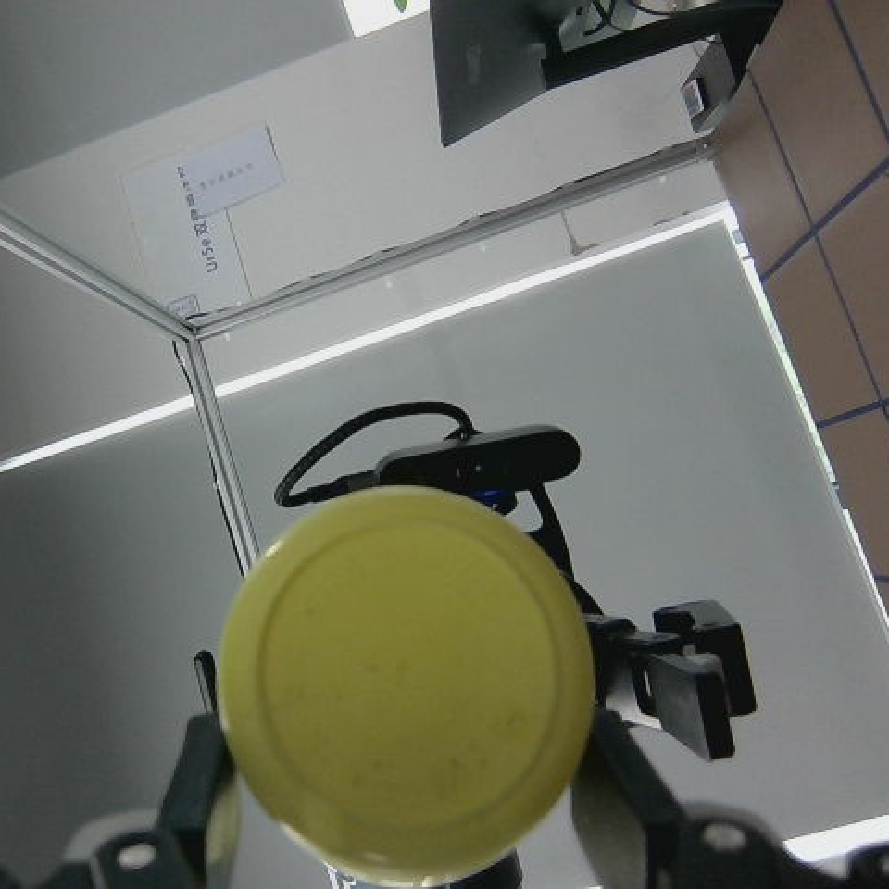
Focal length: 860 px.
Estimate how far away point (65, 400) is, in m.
2.818
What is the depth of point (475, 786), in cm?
13.0
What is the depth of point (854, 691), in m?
2.211
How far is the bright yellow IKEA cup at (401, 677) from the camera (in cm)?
13.3
